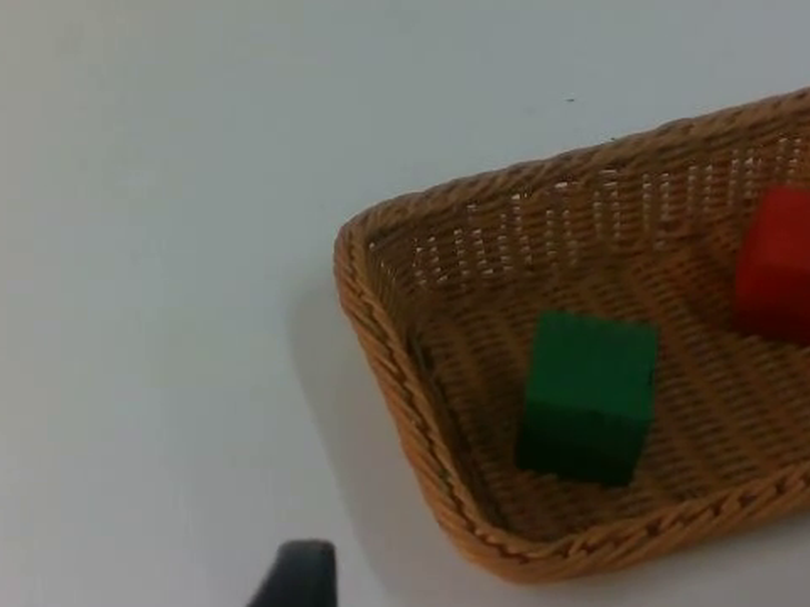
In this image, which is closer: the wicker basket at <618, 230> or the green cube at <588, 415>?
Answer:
The green cube.
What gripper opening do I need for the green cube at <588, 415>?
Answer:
5 cm.
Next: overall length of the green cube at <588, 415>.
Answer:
7 cm.
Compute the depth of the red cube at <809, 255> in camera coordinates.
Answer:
45 cm.
